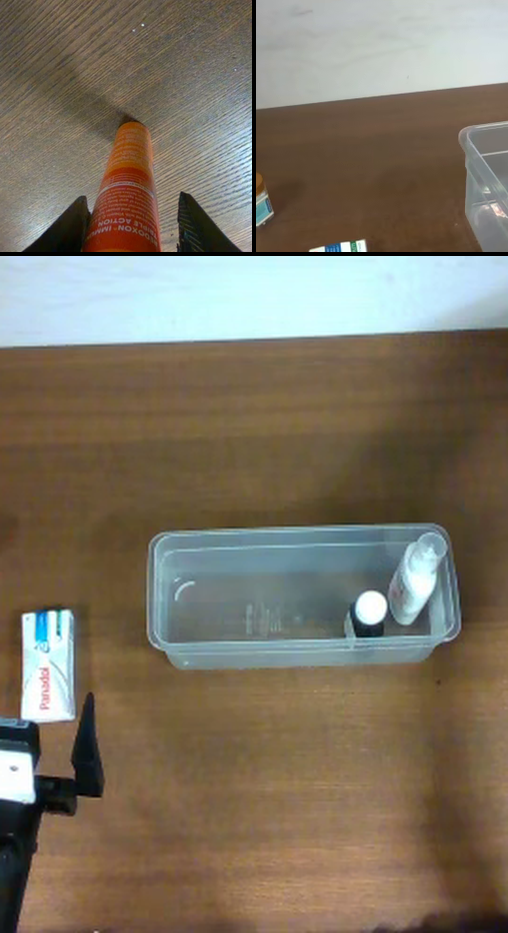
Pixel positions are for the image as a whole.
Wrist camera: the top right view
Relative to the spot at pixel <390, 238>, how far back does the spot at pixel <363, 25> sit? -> 27.3 centimetres
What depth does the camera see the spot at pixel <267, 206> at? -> 33.8 centimetres
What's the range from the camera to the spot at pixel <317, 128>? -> 53.2 centimetres
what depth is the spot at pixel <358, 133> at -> 50.9 centimetres
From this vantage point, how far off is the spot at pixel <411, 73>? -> 63.3 centimetres
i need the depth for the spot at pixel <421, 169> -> 40.9 centimetres
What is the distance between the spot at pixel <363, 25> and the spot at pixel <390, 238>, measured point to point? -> 40.8 centimetres
